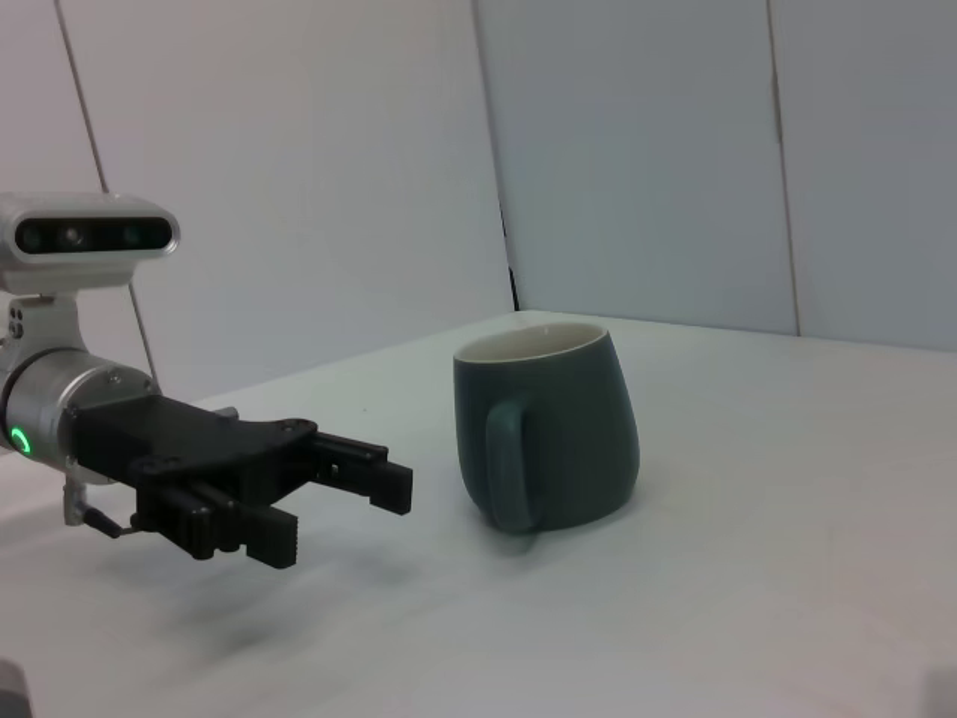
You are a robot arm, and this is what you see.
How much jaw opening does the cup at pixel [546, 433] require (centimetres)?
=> 9.1
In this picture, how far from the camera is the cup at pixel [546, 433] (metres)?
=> 0.438
